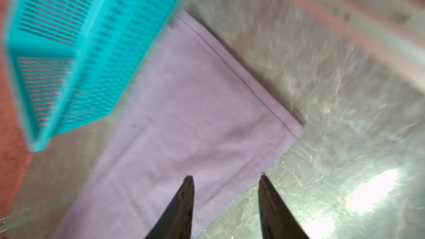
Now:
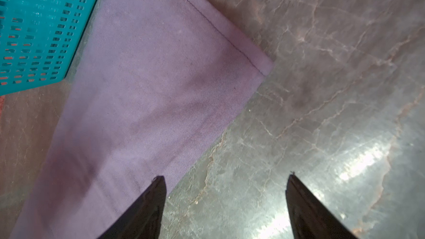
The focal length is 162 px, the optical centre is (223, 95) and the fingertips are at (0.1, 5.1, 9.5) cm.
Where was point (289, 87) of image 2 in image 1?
[317, 147]
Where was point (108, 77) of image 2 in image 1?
[154, 119]
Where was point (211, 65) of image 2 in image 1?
[251, 123]
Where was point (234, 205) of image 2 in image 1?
out of view
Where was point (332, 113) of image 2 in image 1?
[354, 173]
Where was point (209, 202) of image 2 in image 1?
[244, 238]
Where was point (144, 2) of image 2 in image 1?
[192, 64]
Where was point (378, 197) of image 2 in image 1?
out of view
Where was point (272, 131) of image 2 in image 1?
[303, 182]
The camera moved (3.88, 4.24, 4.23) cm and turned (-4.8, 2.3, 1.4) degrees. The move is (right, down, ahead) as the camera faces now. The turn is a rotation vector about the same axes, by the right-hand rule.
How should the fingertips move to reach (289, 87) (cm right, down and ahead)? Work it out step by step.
In image 1: (317, 147)
Lens distortion: small, but non-square pixels can throw off triangulation
Depth by eye ≈ 14.2 cm
Right of the camera = (x - centre x) * depth / focal length = (289 - 223) * 14.2 / 162 = 5.8 cm
Down from the camera = (y - centre y) * depth / focal length = (87 - 95) * 14.2 / 162 = -0.7 cm
From the fingertips = (right, down, depth) - fingertips = (5.8, -0.7, 14.2) - (0.1, 5.1, 9.5) = (5.7, -5.8, 4.7) cm
Between the fingers? no
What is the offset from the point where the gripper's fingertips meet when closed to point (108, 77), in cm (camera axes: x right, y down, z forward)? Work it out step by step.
In image 1: (154, 119)
Lens distortion: small
Without the rotation = (154, 119) rotated by (4.8, -2.3, -1.4) degrees = (147, 107)
Parallax in x = 147 - 108 = 39 px
Pixels from centre = 147 - 223 = -76 px
Depth = (focal length * move right - pixels from centre * move ahead) / parallax = (162 * 3.88 - (-76) * 4.23) / 39 = (628.56 - (-321.48)) / 39 = 950.04 / 39 = 24.4 cm
Right of the camera ≈ -17.4 cm
Down from the camera ≈ -2.5 cm
From the fingertips = (right, down, depth) - fingertips = (-17.4, -2.5, 24.4) - (0.1, 5.1, 9.5) = (-17.5, -7.6, 14.9) cm
Between the fingers? no
